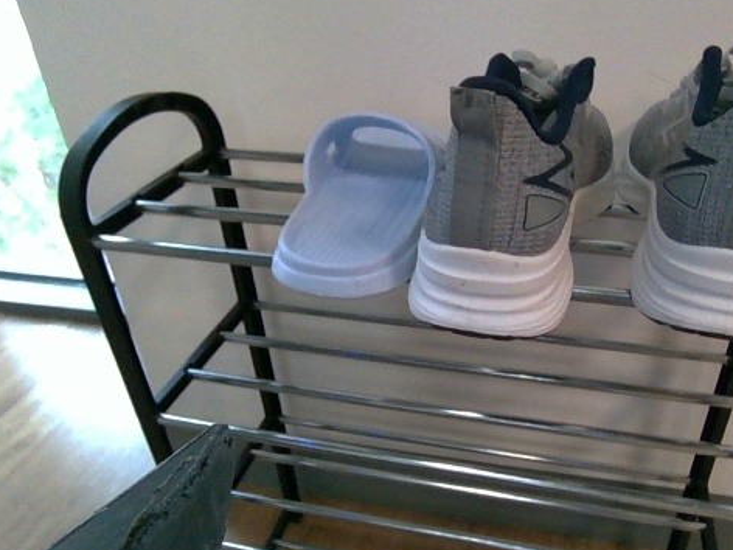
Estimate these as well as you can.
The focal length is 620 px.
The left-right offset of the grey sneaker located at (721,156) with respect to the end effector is 114 mm right.
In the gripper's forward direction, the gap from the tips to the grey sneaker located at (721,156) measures 189 mm.
